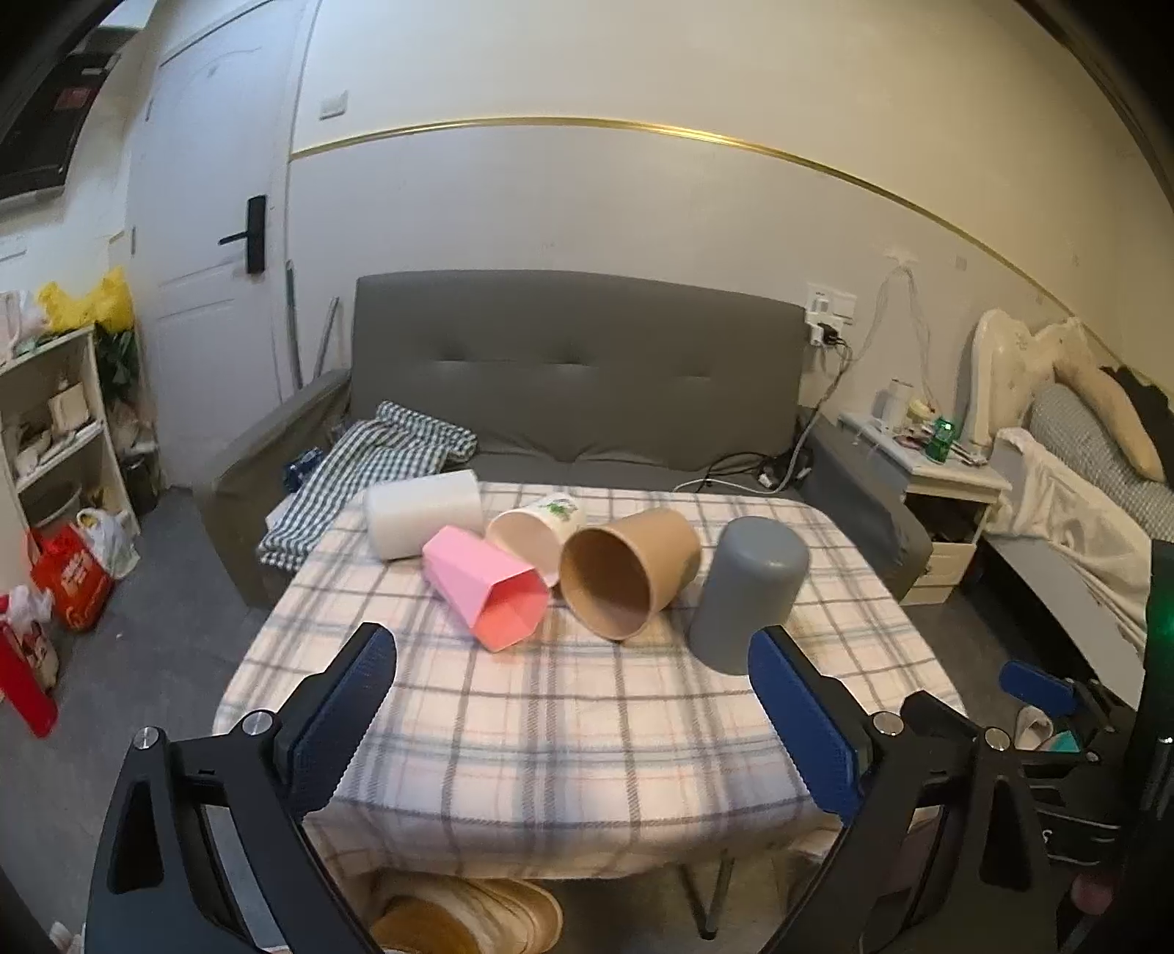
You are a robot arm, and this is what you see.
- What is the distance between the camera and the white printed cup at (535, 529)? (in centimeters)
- 36 cm
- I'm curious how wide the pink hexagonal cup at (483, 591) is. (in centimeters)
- 6 cm
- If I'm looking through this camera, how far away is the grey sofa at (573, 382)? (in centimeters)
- 104 cm
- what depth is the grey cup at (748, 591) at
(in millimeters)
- 272 mm
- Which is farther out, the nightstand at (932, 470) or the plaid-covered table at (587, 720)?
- the nightstand
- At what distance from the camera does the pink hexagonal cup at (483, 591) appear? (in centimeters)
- 29 cm
